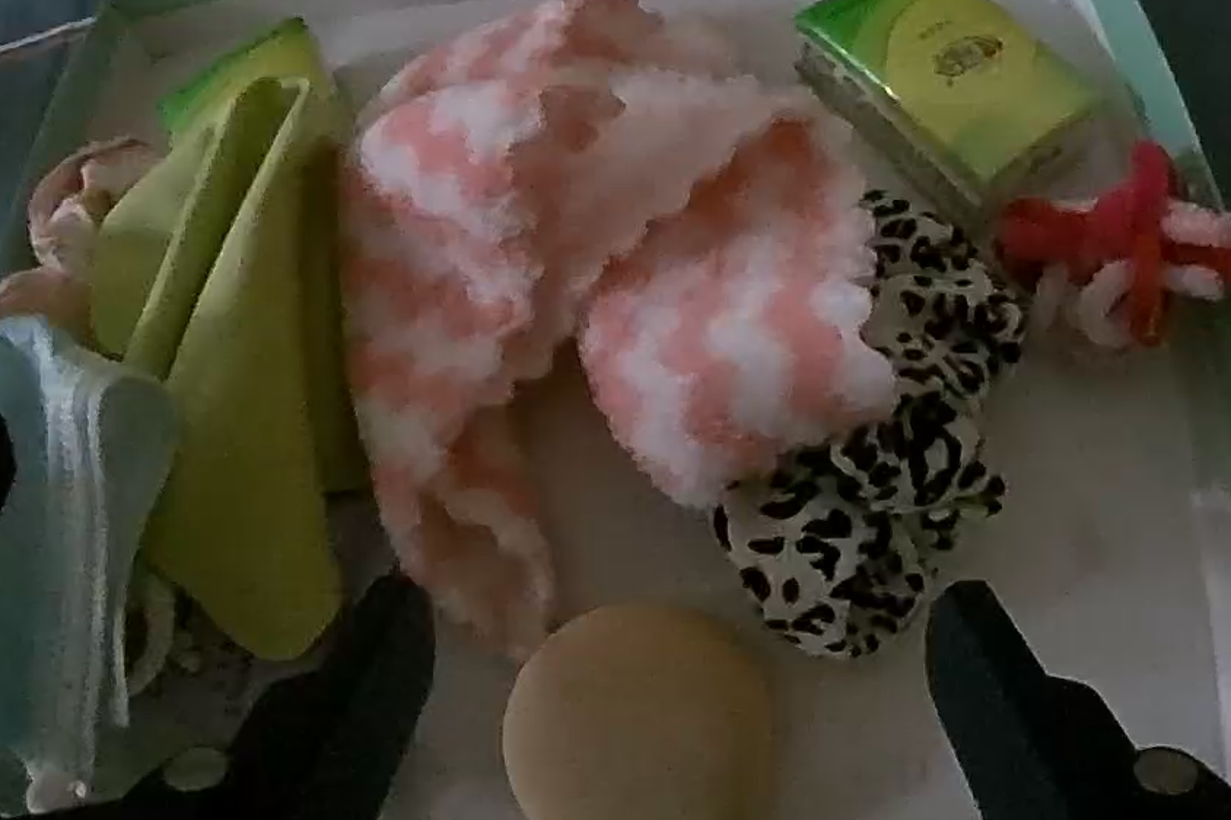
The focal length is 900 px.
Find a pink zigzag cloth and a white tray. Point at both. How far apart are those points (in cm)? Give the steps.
Pink zigzag cloth: pixel (578, 171), depth ≈ 14.7 cm
White tray: pixel (1145, 546), depth ≈ 16.0 cm
Gap in the image plane ≈ 13.1 cm
Depth gap = 16.0 − 14.7 = 1.3 cm
Straight-line distance = √(gap in the image plane² + depth gap²) = √(13.1² + 1.3²) = 13.2 cm
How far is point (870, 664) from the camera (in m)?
0.156
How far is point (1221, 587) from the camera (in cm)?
15.2
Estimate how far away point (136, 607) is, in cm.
14.4
